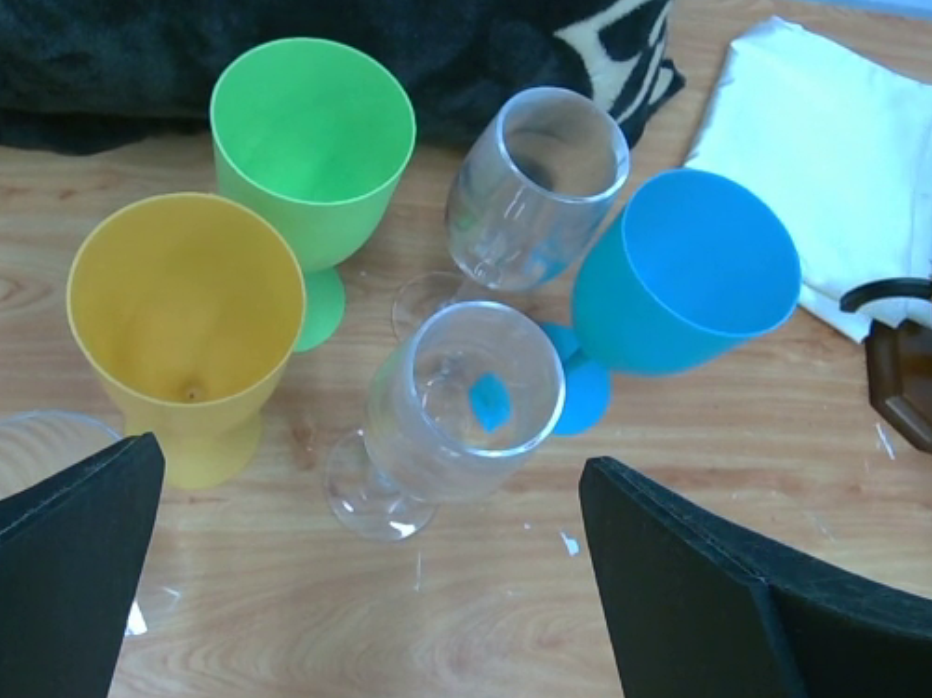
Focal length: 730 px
Prompt: Which object has the larger distance to the gripper's fingertips, the blue cup at <692, 274> or the yellow cup at <185, 287>?
Response: the blue cup

Prompt: Which horizontal direction does the blue cup at <692, 274> take toward the green cup at <313, 120> in this image, right or left?
Response: left

Prompt: Toward the yellow cup at <185, 287> in the image: is the green cup at <313, 120> moved up or down?
Response: down

Prompt: Does 20 in of forward motion overshoot the green cup at <313, 120>, in terms of where the gripper's fingertips end up?
Response: yes

